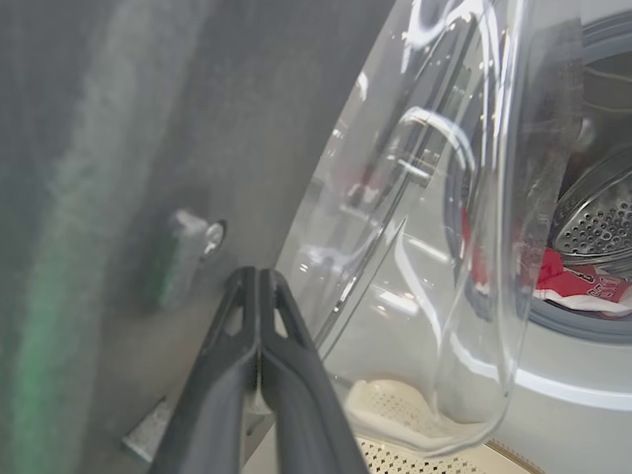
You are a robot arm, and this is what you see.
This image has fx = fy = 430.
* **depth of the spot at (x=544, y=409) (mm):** 487
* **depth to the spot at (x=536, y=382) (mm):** 483
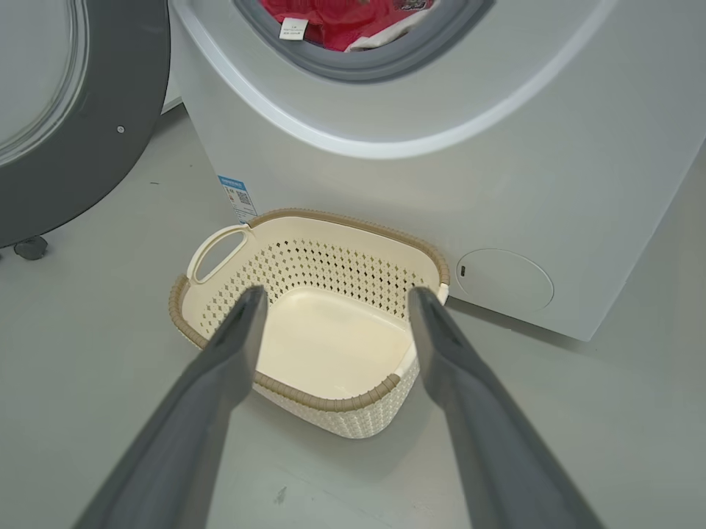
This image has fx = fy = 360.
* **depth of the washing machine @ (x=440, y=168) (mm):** 346
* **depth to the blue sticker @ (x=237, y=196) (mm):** 569
